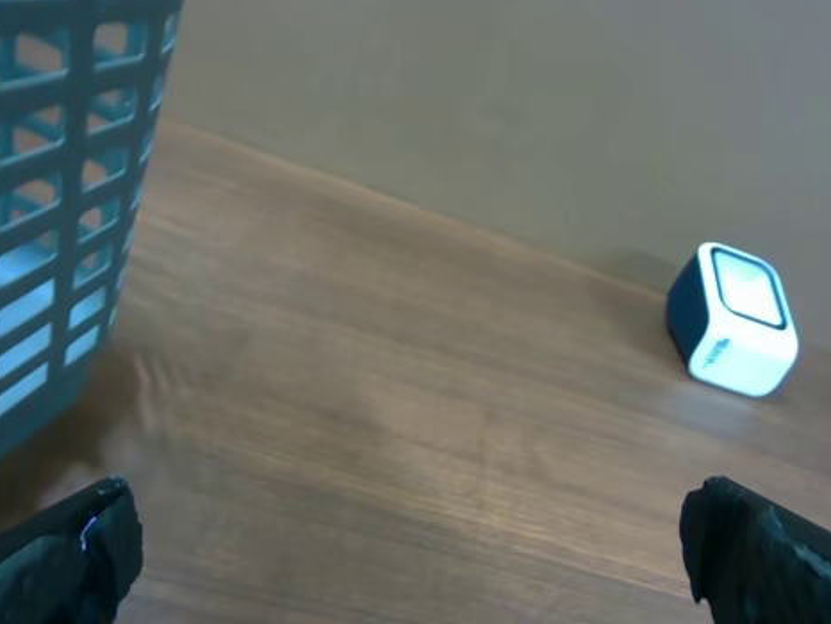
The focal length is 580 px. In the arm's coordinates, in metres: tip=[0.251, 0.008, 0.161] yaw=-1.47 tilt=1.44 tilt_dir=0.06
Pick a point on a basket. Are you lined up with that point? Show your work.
Basket: pixel (4, 250)
Where the gripper would land if it went straight down: below the image
Offset right in the image: about -0.119 m
Offset up in the image: about 0.092 m
Image right, in the arm's axes = (cos(yaw), sin(yaw)) = (cos(-1.47), sin(-1.47)) = (0.101, -0.995)
Image up, in the arm's axes = (-sin(yaw), cos(yaw)) = (0.995, 0.101)
Move = offset right * image right + offset up * image up = -0.119 * (0.101, -0.995) + 0.092 * (0.995, 0.101) = (0.080, 0.128) m
Target = tip + move = (0.251, 0.008) + (0.080, 0.128) = (0.331, 0.136) m
Length of the move = sqrt(0.080^2 + 0.128^2) = 0.151 m
Lined up (within 0.02 m)? 0.151 >= 0.02, so no
